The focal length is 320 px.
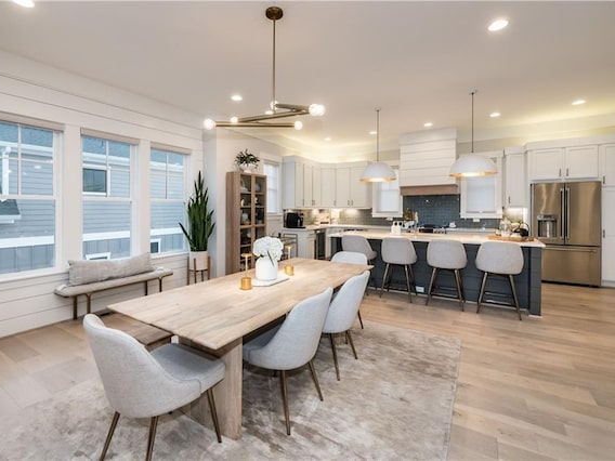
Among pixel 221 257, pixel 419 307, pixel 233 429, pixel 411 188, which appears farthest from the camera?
pixel 411 188

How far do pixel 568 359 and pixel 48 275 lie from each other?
524 cm

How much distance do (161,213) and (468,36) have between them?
4.38m

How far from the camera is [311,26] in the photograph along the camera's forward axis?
2718 mm

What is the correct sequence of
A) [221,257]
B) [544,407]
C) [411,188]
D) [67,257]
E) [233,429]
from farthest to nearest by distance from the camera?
[411,188]
[221,257]
[67,257]
[544,407]
[233,429]

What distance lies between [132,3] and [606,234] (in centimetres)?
703

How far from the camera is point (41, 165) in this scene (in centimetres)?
344

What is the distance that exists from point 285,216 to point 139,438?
5.45 m

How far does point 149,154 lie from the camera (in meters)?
4.46

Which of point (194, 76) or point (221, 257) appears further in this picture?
point (221, 257)

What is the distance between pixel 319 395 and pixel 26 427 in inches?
71.4

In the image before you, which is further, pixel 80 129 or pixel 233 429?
pixel 80 129

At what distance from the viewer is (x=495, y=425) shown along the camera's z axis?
2007 millimetres

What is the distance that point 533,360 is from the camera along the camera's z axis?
2.86 metres

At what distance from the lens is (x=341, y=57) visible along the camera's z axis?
3281mm

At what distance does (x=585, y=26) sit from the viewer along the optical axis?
9.26ft

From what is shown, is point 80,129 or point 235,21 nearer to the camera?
point 235,21

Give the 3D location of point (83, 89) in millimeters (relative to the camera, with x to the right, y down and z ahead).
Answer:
(-2634, -1662, 3646)

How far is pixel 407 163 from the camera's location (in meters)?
6.47

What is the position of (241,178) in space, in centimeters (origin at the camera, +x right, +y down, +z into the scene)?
(-114, -91, 546)

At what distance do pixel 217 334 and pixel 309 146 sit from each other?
665 cm

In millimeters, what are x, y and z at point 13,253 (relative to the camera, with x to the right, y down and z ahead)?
(-3140, 248, 3276)

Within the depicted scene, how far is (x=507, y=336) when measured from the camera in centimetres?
341
